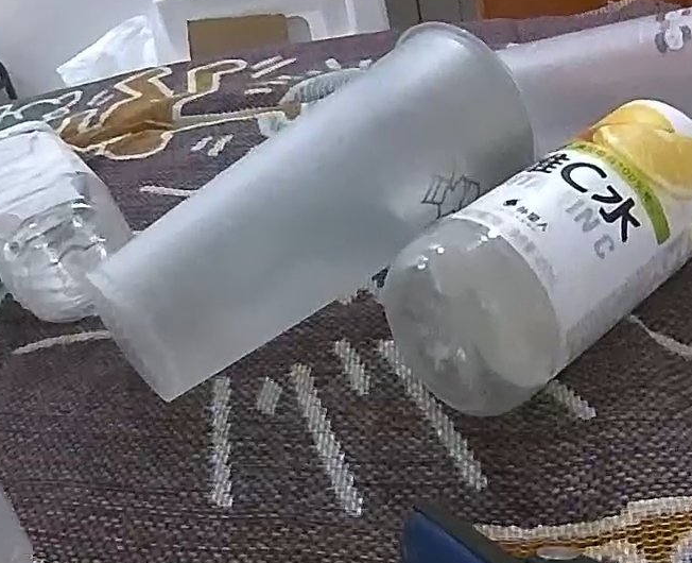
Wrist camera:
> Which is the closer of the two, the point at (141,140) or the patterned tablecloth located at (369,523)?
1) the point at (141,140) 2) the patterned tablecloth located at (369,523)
2)
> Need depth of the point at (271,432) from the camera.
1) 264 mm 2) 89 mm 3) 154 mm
1)
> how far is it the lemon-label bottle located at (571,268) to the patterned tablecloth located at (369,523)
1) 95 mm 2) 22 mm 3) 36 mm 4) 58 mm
1)
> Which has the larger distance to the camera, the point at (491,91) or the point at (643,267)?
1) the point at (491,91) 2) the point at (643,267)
1)
